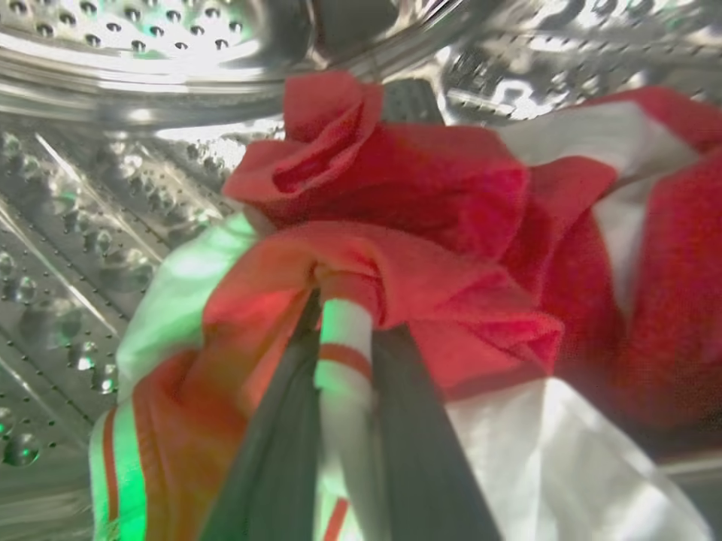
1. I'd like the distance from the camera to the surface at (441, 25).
~10.9 inches.
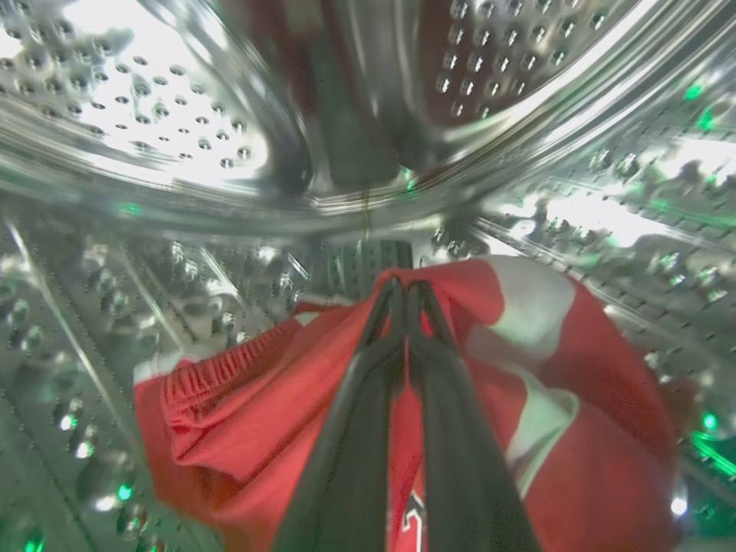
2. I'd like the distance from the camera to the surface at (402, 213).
~11.4 inches.
